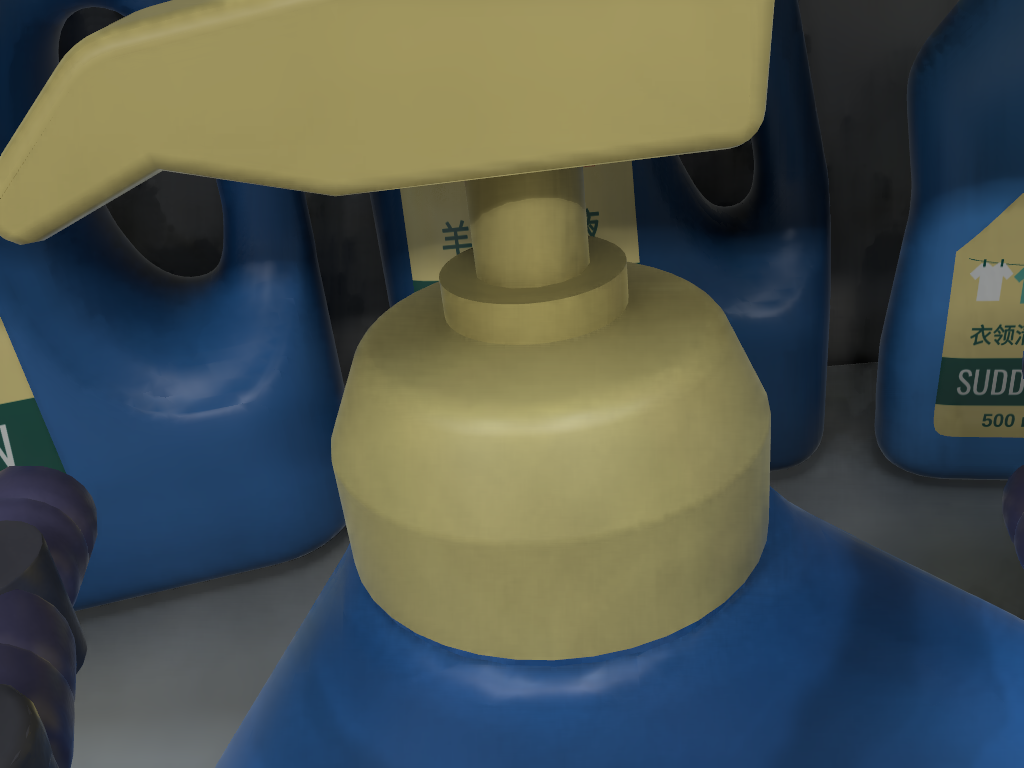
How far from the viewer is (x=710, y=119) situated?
77 millimetres

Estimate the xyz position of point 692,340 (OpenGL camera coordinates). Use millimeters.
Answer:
(16, 4, -89)

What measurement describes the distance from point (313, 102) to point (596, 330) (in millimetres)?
32

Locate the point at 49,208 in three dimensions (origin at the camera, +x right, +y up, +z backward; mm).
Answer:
(-38, 15, -81)

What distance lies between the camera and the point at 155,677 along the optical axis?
34.4cm

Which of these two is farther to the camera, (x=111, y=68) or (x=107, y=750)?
(x=107, y=750)

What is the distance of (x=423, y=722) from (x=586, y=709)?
0.054 ft

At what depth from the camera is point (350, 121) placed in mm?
77

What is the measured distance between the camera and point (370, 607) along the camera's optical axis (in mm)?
100

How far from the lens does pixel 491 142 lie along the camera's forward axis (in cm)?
7.8

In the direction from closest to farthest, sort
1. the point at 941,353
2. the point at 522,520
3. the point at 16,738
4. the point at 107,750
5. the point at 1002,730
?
the point at 16,738, the point at 522,520, the point at 1002,730, the point at 107,750, the point at 941,353

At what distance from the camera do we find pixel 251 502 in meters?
0.369

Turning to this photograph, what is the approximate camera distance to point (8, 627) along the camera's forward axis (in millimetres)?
74

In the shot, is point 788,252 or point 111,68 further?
point 788,252

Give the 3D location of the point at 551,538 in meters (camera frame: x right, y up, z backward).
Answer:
(0.003, -0.013, -0.082)

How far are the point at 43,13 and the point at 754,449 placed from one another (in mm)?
306

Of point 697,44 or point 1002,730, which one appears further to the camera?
point 1002,730

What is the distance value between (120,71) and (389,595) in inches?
2.02

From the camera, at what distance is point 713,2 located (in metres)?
0.073

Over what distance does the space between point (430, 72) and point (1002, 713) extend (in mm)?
88

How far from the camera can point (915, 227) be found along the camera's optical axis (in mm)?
362

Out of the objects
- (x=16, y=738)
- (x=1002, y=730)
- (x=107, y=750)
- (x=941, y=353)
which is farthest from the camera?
(x=941, y=353)

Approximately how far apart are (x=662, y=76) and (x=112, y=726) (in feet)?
1.049
